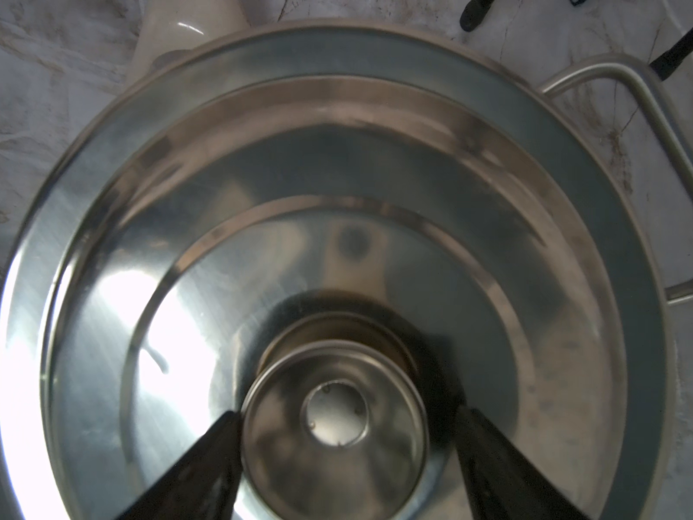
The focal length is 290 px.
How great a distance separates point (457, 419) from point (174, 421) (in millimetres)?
107

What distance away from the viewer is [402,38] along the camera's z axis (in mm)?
106

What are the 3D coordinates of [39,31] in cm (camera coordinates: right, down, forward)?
(-28.9, -20.0, 27.9)

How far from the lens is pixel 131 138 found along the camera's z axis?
4.34 inches

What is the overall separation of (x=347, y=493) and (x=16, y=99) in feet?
1.39

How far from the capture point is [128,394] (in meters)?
0.12

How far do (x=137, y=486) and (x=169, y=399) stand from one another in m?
0.04

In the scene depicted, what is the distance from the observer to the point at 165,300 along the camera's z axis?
117mm

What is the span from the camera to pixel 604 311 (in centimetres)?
11.2

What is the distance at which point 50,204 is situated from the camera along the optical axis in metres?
0.11

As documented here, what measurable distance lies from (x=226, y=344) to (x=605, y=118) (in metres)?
0.35

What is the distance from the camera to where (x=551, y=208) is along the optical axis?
11.2 cm

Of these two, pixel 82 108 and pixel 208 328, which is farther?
pixel 82 108

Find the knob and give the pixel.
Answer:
(335,432)

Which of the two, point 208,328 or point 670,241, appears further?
point 670,241

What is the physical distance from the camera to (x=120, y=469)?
0.12m

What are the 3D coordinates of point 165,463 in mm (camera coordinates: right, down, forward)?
(-71, 75, 118)

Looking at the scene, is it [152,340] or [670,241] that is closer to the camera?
[152,340]
